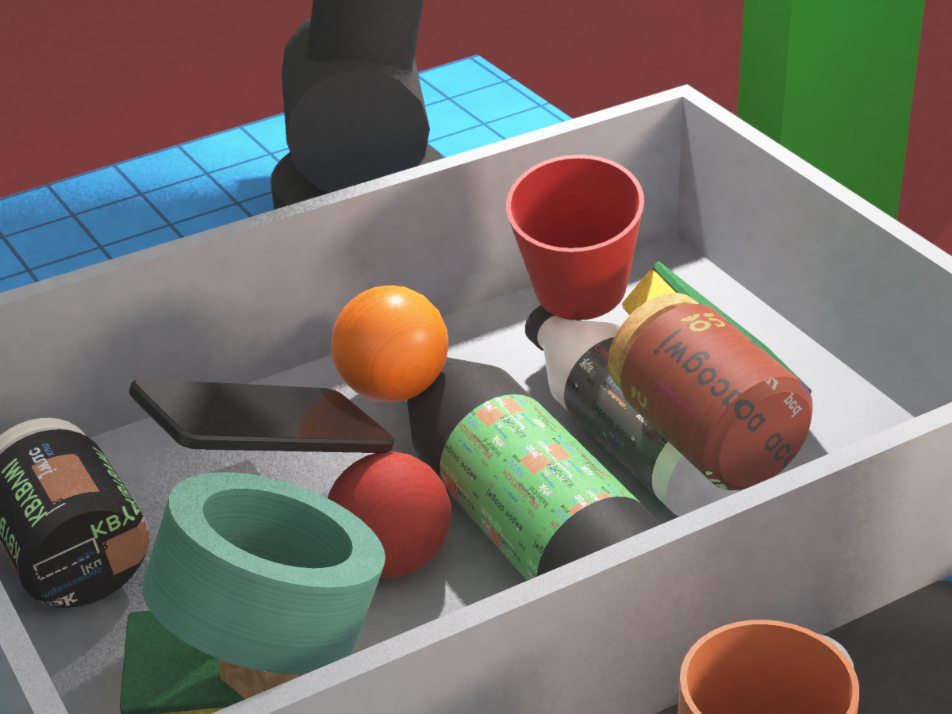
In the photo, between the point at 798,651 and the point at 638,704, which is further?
the point at 638,704

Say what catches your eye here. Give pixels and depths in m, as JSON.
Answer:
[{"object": "jar", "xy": [66, 515], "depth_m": 0.950}]

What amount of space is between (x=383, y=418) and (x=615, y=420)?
0.548 ft

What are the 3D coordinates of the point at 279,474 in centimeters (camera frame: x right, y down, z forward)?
(-12.3, 7.4, 108.7)

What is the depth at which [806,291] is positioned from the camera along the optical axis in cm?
117.6

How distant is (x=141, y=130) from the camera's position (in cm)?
287.8

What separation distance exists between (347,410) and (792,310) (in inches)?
14.01

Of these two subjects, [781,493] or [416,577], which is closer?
[781,493]

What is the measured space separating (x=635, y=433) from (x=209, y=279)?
293mm

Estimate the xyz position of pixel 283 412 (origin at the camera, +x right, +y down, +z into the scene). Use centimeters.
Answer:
(-10.8, 3.1, 97.0)

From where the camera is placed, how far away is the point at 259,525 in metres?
0.883

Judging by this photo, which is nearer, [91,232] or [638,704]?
[638,704]

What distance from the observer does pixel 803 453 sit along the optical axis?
1.087 m

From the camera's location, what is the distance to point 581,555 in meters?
0.917

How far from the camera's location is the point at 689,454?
948 mm

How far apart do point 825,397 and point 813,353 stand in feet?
0.165

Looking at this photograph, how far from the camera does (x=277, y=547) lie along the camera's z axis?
2.914ft

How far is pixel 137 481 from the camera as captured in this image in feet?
3.562
